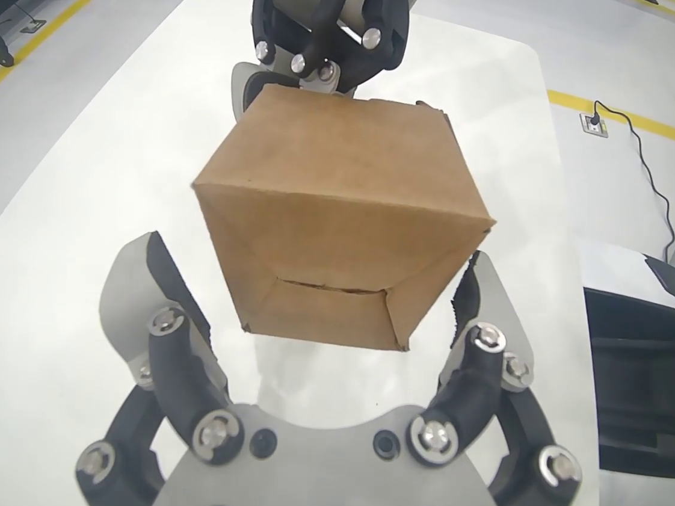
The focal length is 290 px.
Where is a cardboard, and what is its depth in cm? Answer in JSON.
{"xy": [343, 212], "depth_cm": 8.6}
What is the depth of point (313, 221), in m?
0.087
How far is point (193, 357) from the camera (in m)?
0.075
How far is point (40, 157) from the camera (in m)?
1.064
